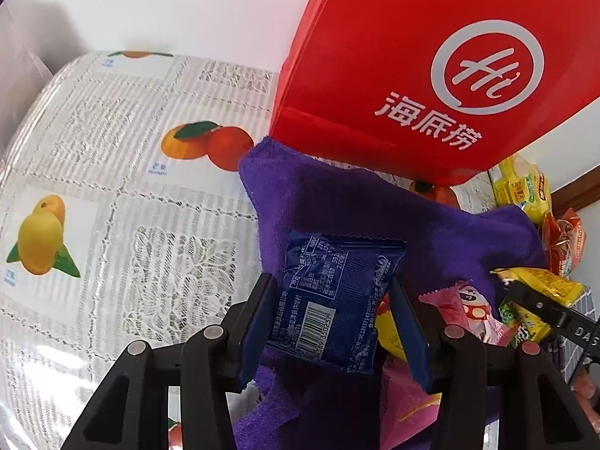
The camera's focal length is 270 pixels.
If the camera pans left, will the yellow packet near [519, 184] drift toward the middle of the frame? no
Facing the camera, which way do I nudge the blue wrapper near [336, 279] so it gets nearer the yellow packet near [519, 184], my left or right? left
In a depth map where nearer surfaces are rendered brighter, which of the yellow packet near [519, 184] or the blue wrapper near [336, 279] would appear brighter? the blue wrapper
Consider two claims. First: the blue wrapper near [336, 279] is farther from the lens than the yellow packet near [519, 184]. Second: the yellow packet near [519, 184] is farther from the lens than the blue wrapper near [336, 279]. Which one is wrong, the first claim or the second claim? the first claim
